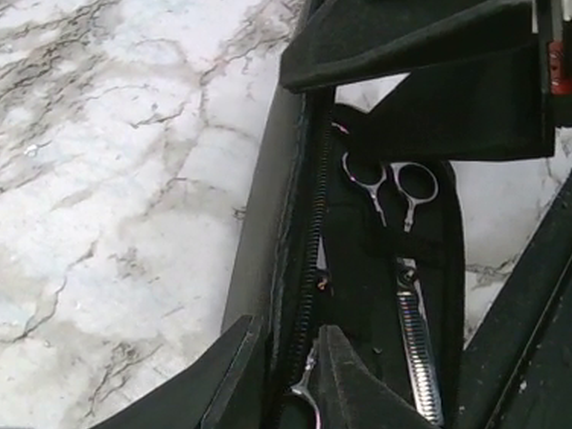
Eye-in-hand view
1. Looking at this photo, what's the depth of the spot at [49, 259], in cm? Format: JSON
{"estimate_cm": 25.3}
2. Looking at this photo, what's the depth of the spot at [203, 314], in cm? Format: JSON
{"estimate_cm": 25.5}
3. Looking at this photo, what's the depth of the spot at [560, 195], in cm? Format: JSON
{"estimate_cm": 35.8}
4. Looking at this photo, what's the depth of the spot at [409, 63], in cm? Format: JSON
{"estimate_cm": 17.9}
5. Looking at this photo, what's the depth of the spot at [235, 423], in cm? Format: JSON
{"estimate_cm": 8.8}
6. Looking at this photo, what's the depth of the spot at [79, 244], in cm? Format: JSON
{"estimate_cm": 26.1}
